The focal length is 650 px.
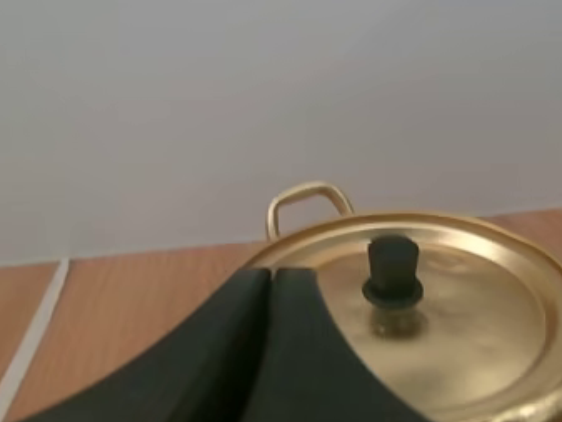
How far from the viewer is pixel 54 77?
45.5 centimetres

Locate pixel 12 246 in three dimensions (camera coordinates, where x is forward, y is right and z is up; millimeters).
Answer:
(516, -201, -25)

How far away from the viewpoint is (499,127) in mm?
487

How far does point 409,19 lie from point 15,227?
329 millimetres

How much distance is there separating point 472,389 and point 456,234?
11.9 cm

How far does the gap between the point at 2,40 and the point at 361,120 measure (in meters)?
0.25

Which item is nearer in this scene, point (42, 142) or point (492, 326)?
point (492, 326)

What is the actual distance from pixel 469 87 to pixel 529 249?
183 millimetres

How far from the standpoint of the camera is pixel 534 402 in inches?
8.42

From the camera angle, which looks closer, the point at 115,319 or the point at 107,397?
the point at 107,397

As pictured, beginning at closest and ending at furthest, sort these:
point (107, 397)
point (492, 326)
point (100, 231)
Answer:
point (107, 397) < point (492, 326) < point (100, 231)

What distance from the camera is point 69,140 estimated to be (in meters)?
0.48

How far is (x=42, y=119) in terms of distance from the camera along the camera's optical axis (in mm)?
469

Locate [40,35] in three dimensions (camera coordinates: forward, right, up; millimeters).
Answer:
(440, -161, 118)

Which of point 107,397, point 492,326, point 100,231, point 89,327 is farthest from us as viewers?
point 100,231

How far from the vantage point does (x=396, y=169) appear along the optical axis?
50.0 centimetres

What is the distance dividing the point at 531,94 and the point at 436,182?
0.328 feet

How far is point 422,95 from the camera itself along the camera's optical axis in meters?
0.47

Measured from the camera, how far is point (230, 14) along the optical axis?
438mm

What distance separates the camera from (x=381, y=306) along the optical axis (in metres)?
0.29

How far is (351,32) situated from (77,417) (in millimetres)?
411

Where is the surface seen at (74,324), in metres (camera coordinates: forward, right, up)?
(0.439, -0.130, -0.070)
